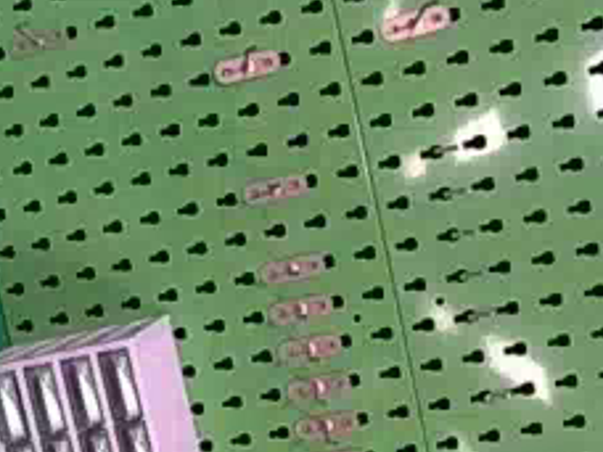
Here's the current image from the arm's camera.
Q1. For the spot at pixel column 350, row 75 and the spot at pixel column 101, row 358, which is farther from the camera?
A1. the spot at pixel column 350, row 75

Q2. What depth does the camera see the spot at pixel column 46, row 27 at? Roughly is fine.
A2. approx. 70 centimeters

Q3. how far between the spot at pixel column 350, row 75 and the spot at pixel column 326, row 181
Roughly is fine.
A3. approx. 13 centimeters

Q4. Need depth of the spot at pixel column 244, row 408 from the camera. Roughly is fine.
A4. approx. 70 centimeters

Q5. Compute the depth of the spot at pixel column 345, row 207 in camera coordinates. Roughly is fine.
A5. approx. 70 centimeters

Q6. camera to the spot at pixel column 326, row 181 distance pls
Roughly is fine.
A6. approx. 70 centimeters

